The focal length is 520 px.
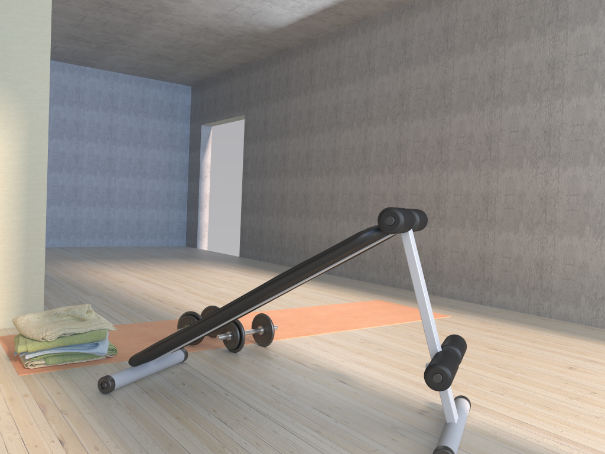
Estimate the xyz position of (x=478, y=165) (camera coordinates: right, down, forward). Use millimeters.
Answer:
(1481, -519, 4401)

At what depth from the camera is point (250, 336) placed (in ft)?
9.67

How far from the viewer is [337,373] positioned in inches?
92.5

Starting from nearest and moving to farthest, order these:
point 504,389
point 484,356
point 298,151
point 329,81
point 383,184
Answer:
point 504,389, point 484,356, point 383,184, point 329,81, point 298,151

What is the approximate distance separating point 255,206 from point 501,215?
3.81 m

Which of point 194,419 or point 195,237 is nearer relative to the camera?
point 194,419

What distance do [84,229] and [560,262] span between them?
6815mm

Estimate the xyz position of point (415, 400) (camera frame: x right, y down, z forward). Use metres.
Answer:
(0.44, 0.68, 2.06)

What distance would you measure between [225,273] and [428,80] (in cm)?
283

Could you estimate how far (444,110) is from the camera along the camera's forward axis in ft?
15.4

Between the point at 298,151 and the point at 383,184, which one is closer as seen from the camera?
the point at 383,184

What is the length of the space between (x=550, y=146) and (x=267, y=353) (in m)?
2.69

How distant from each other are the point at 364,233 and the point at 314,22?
4.63 m

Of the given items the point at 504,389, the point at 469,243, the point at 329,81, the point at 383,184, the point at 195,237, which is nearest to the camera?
the point at 504,389

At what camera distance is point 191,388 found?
82.2 inches

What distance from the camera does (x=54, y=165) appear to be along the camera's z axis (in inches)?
309

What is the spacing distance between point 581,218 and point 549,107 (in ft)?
2.85

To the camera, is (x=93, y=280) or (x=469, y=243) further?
(x=93, y=280)

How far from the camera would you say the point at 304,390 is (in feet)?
6.94

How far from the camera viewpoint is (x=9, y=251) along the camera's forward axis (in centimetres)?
290

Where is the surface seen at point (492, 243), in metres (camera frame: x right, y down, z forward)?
(1.55, 0.14, 4.29)

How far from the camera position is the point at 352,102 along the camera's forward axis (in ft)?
18.7

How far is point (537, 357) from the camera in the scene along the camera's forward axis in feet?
9.11
